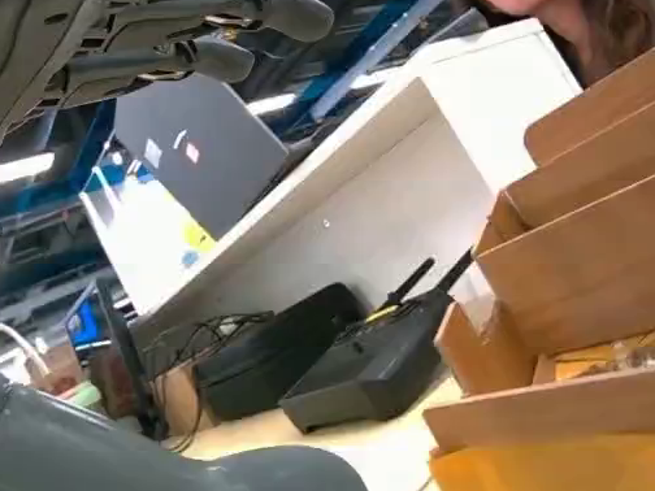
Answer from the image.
[request] Which one is closer up, the surface at [520, 83] or the surface at [539, 357]?
[reply] The surface at [539, 357].
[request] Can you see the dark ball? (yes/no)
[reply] No.
[request] I'd like the distance from the camera to the surface at [499, 226]. Report lengths in cm. A rough figure will do.
[reply] 25 cm.
